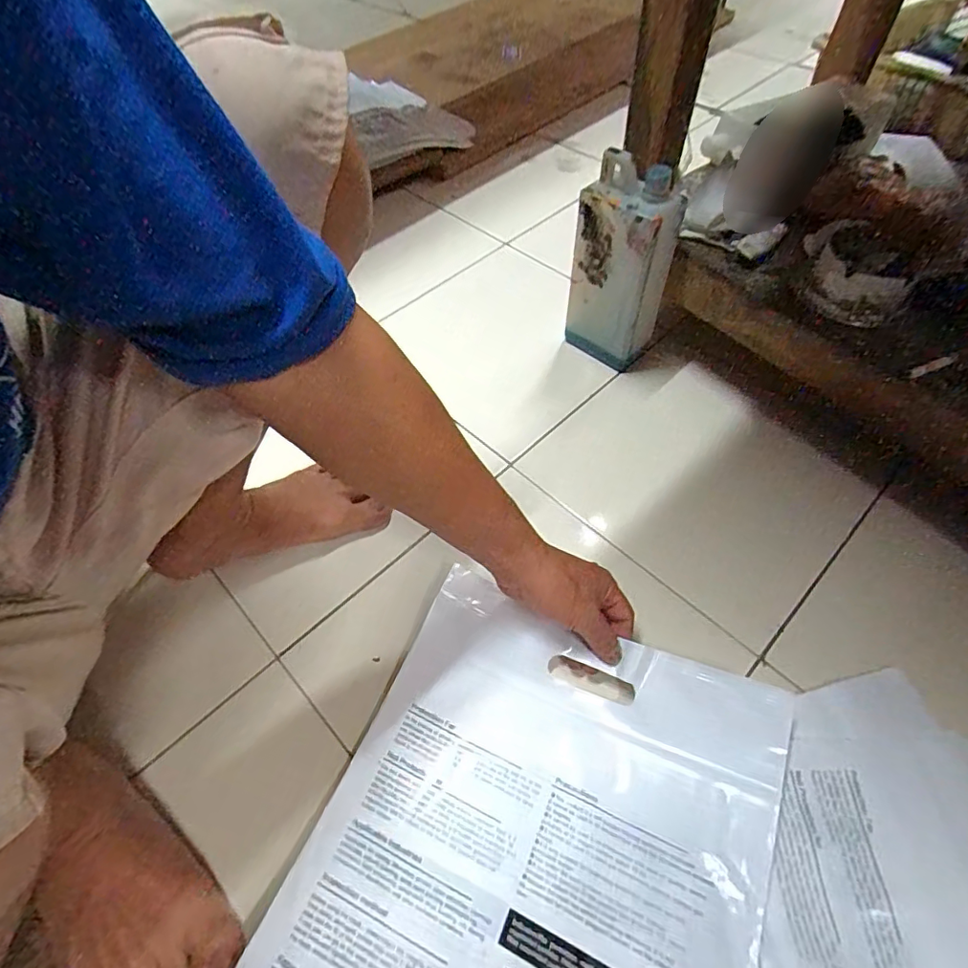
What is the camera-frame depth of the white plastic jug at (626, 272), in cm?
61.1
